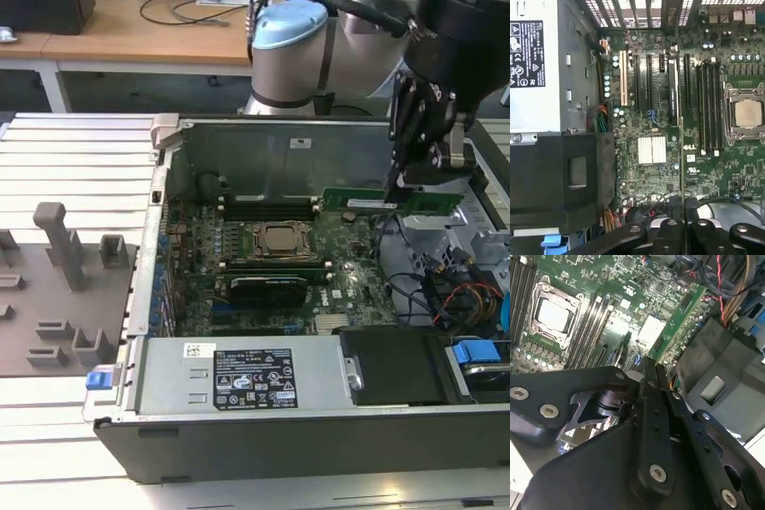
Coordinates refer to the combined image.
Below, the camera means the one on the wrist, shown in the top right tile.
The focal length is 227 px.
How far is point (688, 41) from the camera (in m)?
0.369
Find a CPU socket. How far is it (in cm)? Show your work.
Location: (748, 114)
Edge pixels: (747, 88), (748, 139)
Span in the image = sqrt((748 - 747)^2 + (139 - 88)^2) = 51 px
Physical span: about 8.3 cm
Depth = focal length * physical span / span in the image = 227 * 8.3 / 51 = 36.9 cm
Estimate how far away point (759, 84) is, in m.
0.372
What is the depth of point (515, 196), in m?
0.209
